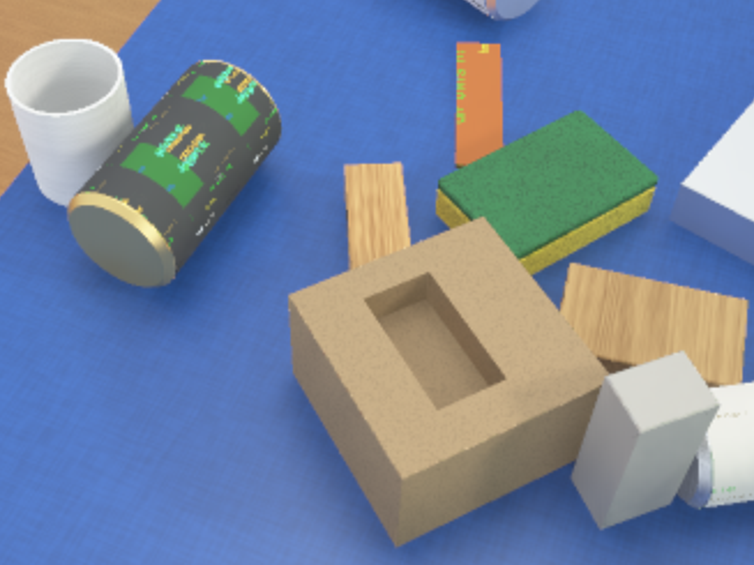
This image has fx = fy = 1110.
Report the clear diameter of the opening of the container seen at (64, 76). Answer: 58mm.
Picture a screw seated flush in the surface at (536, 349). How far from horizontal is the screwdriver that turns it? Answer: 90 deg.
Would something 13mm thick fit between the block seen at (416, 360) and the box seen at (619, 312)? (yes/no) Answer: No.
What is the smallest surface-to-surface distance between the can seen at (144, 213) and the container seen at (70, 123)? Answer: 5mm.
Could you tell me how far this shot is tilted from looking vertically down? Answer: 39 deg.
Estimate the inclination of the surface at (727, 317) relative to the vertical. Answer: 90 deg.
